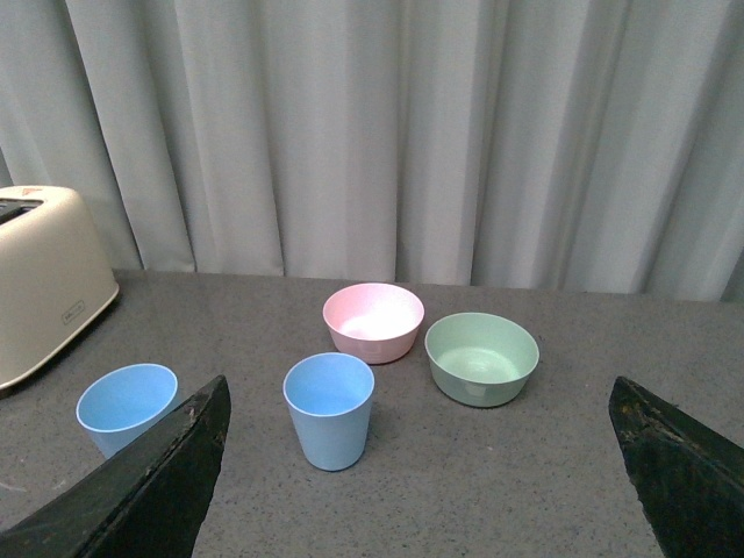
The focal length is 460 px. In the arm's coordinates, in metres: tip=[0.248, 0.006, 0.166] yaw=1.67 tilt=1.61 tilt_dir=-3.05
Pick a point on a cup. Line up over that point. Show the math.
Cup: at (126, 406)
Going straight down, the gripper lands: below the picture
Gap right in the picture: about -0.228 m
Gap up in the picture: about 0.225 m
Picture right, in the arm's axes = (cos(yaw), sin(yaw)) = (cos(1.67), sin(1.67)) = (-0.099, 0.995)
Picture up, in the arm's axes = (-sin(yaw), cos(yaw)) = (-0.995, -0.099)
Move = gap right * picture right + gap up * picture up = -0.228 * (-0.099, 0.995) + 0.225 * (-0.995, -0.099) = (-0.201, -0.249) m
Goal = tip + move = (0.248, 0.006) + (-0.201, -0.249) = (0.047, -0.243) m
Length of the move = sqrt((-0.201)^2 + (-0.249)^2) = 0.320 m
Lined up to begin with (within 0.02 m)? 0.320 >= 0.02, so no
